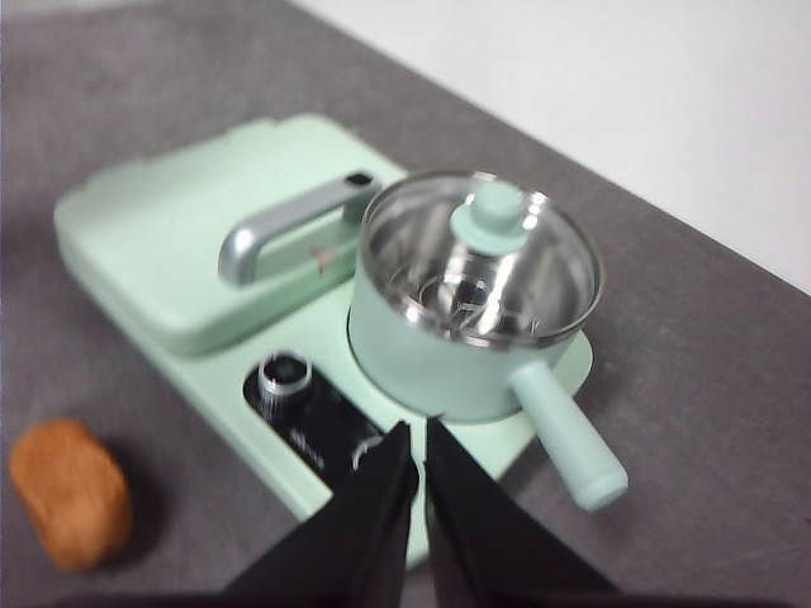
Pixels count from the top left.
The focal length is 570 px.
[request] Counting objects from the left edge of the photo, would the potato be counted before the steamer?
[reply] Yes.
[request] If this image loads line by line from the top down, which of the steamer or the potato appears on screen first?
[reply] The steamer.
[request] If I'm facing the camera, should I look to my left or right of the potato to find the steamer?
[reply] Left.
